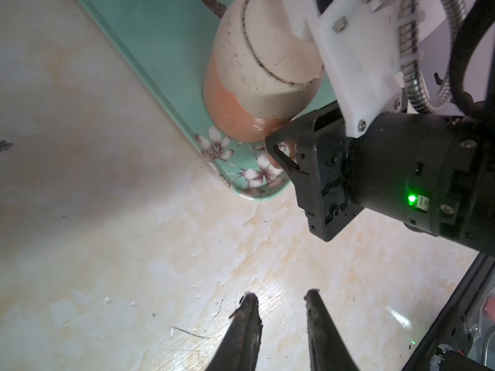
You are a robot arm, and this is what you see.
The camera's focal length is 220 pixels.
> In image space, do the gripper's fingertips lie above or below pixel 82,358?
In the picture, the gripper's fingertips are above pixel 82,358.
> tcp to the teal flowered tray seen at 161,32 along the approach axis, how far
About 0.18 m, forward only.
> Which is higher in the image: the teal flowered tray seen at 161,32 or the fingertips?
The teal flowered tray seen at 161,32 is higher in the image.
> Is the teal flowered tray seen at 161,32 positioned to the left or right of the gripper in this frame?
I'd say left.
